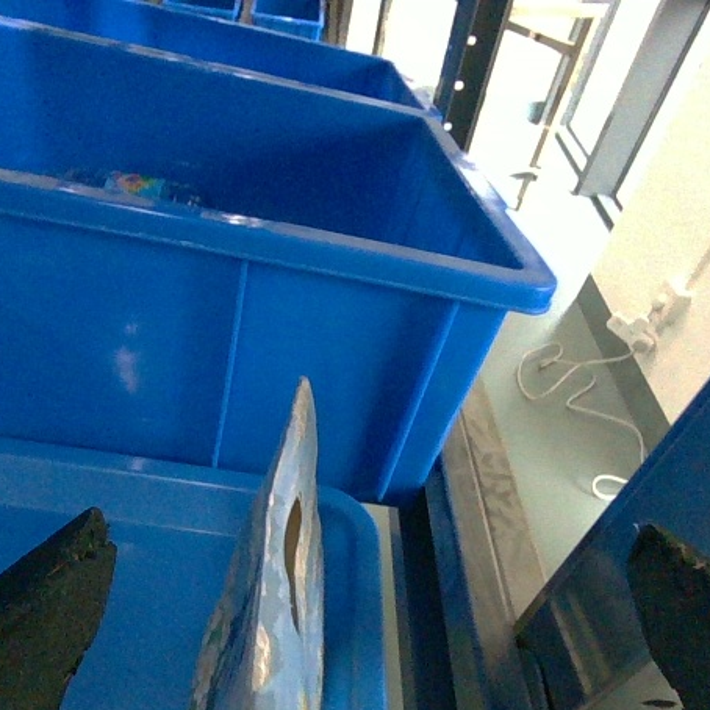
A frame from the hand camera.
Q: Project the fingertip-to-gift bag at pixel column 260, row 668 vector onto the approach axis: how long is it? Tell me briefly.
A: Looks like 20 mm.
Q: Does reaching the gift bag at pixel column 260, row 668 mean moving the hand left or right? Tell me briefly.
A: Left, that's it.
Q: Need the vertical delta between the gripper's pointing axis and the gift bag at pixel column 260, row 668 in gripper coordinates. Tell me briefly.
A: I'd say 63 mm down.
